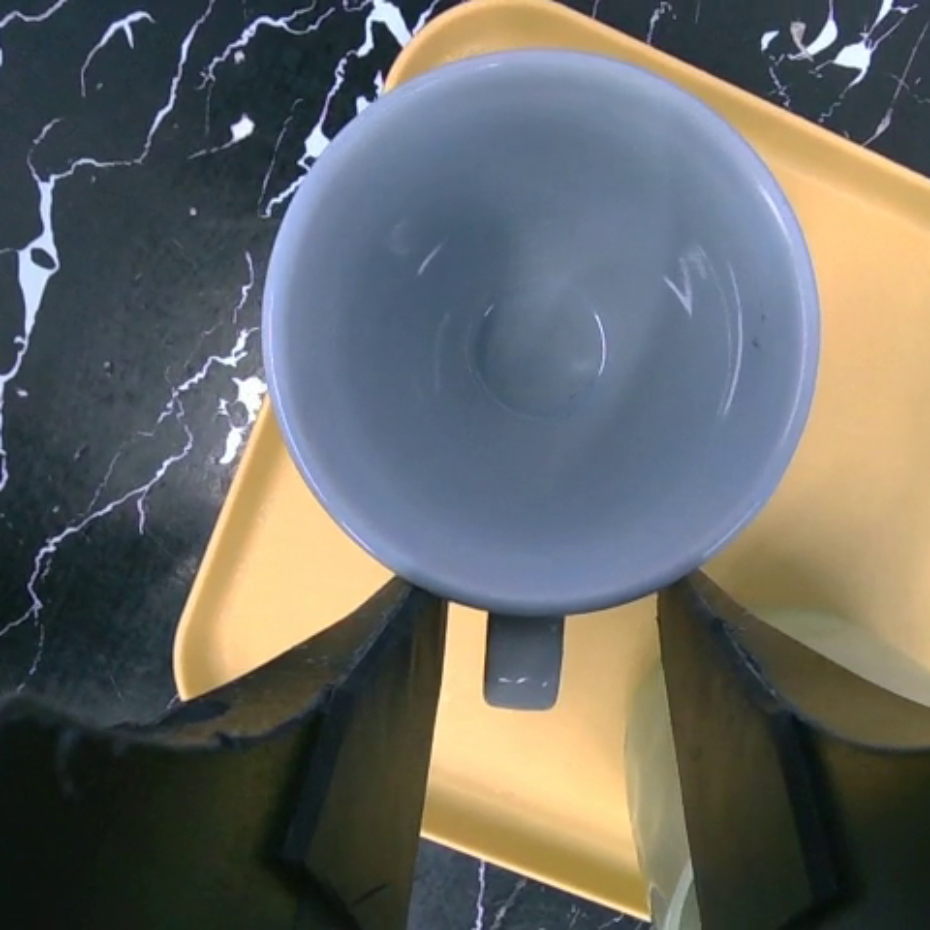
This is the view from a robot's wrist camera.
- What horizontal direction, left or right, takes the tray at (907, 551) to the mug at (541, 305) in this picture? Format: JSON
- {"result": "left"}
- Along the gripper's pointing axis, does a displacement of 6 cm bring the fingertips beyond the plane level with the tray at (907, 551)? Format: JSON
- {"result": true}
- With respect to the tray at (907, 551), where is the mug in depth from the camera: farther or closer? Format: JSON
- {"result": "closer"}
